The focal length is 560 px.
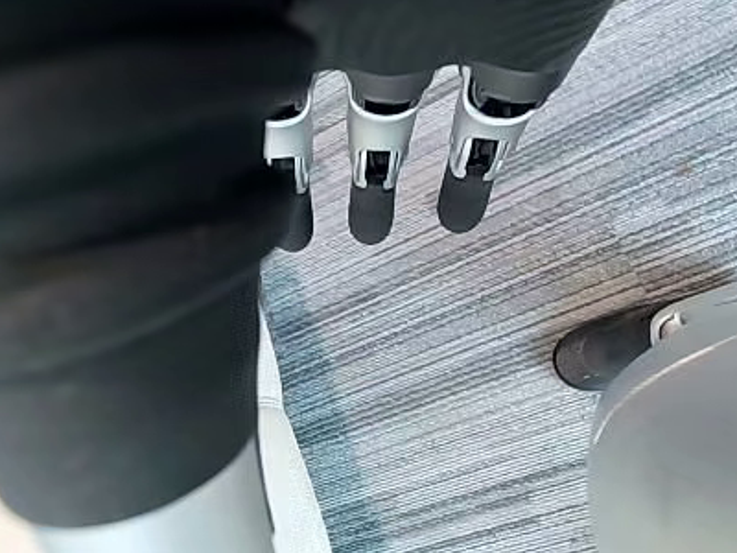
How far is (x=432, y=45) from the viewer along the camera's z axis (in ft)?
0.275

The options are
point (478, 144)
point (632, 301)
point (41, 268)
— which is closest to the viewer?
point (41, 268)

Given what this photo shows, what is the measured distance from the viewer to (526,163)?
0.586 meters

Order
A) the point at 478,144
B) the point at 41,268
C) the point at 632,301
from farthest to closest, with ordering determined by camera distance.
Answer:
the point at 632,301 > the point at 478,144 > the point at 41,268

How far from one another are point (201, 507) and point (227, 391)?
0.014m

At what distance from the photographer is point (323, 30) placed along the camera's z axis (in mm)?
73

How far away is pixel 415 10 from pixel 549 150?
0.544 m

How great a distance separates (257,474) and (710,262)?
56.3 centimetres

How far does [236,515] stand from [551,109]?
58.7 centimetres

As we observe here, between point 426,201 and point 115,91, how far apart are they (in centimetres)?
57.7

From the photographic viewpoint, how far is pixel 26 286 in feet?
0.162

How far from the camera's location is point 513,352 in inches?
22.55

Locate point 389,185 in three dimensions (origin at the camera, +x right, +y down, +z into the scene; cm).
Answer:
(0.7, -2.9, 18.1)

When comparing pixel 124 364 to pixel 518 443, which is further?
pixel 518 443

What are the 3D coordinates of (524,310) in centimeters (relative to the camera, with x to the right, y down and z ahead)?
(15.7, 3.5, 57.3)

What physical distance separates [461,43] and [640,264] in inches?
20.58

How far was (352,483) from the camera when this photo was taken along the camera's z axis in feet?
1.995

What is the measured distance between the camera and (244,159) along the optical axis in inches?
2.34

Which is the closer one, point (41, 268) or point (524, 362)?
point (41, 268)

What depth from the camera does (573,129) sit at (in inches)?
22.68

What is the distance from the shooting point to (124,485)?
2.32 inches

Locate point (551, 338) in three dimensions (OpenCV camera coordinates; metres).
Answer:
(0.181, 0.062, 0.563)

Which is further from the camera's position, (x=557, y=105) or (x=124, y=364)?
(x=557, y=105)
